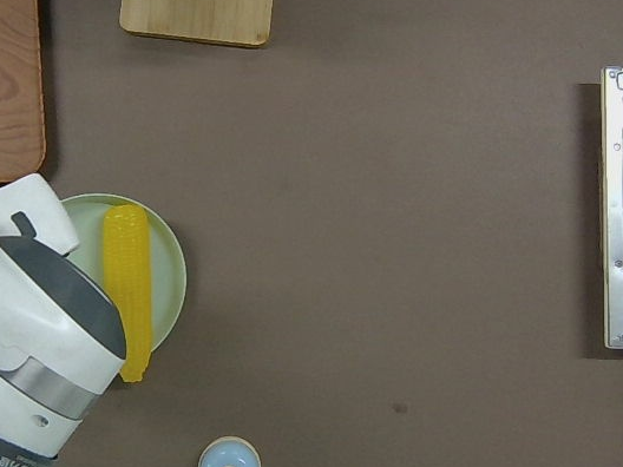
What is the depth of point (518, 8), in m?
0.877
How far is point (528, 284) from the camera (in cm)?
84.7
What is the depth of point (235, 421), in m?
0.838
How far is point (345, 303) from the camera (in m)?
0.844
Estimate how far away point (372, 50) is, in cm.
87.5
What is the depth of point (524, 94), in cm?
87.0
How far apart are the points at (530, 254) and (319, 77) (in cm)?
29.1
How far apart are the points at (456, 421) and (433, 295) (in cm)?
13.2
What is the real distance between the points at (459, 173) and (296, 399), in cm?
29.2
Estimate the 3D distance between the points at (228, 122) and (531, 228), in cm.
33.9
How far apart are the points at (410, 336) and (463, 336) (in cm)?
5.5
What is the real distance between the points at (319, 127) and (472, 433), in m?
0.357
